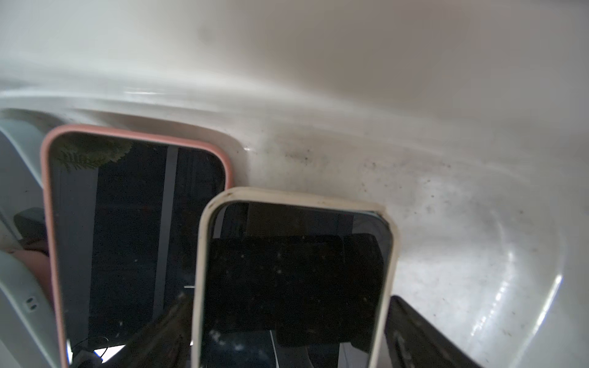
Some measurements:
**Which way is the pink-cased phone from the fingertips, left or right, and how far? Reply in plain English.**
Looks like 7.7 centimeters left.

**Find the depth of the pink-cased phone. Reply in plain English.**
Somewhere near 8.3 centimeters.

